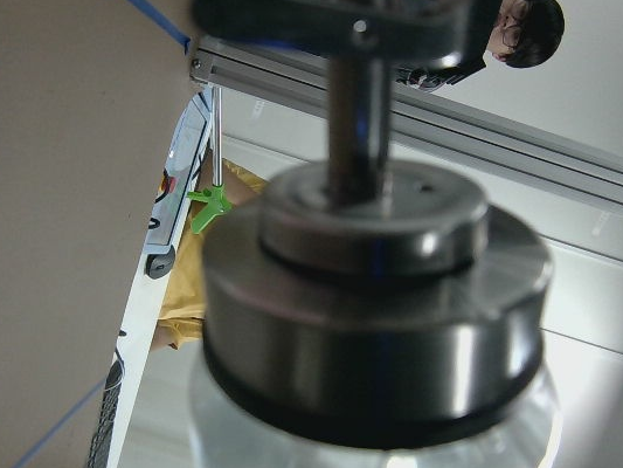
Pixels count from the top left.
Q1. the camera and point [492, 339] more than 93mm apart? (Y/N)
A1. Y.

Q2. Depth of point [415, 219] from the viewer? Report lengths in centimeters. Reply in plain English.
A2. Point [415, 219] lies at roughly 20.8cm from the camera.

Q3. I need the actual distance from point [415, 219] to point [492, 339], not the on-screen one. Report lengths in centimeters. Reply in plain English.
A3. The distance from point [415, 219] to point [492, 339] is 6.4cm.

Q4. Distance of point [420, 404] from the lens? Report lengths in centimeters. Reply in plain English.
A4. The estimated depth of point [420, 404] from the camera is 19.4cm.

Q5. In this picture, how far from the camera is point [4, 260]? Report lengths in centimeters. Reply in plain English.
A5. The distance from the camera to point [4, 260] is 33.5cm.

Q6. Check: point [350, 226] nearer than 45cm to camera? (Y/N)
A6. Y.

